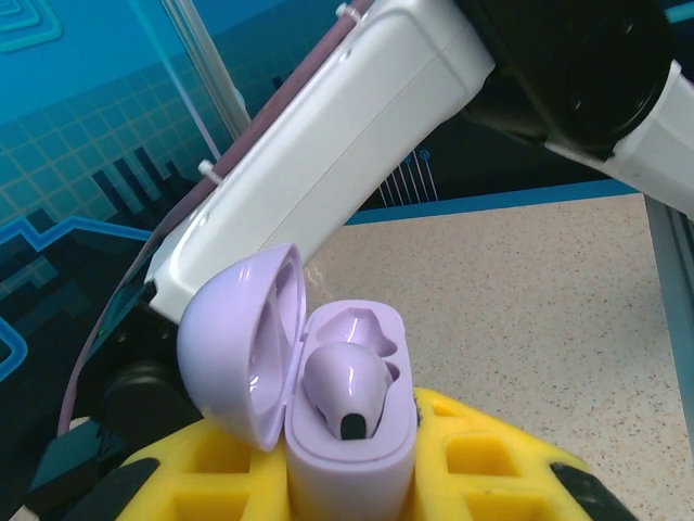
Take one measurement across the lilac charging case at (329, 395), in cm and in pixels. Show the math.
Physical size ≈ 4.3 cm
Endpoints: (218, 274), (409, 482)
Size in the image = √((409 − 218)² + (482 − 274)²) = 282 px
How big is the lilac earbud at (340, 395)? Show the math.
Physical size ≈ 1.3 cm
Endpoints: (329, 430), (358, 345)
Size in the image = √((358 − 329)² + (430 − 345)²) = 90 px
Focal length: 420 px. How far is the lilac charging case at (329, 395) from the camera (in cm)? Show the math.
Depth = focal length × physical size ÷ size in the image = 420 × 4.3 ÷ 282 = 6.4 cm
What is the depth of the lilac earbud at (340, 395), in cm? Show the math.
Depth = focal length × physical size ÷ size in the image = 420 × 1.3 ÷ 90 = 6.1 cm
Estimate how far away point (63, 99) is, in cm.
61.3
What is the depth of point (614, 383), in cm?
38.3
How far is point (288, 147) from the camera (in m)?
0.177
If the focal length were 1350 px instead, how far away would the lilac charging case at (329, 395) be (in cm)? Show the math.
Depth = focal length × physical size ÷ size in the image = 1350 × 4.3 ÷ 282 = 20.6 cm
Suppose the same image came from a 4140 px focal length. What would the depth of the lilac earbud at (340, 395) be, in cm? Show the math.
Depth = focal length × physical size ÷ size in the image = 4140 × 1.3 ÷ 90 = 59.8 cm
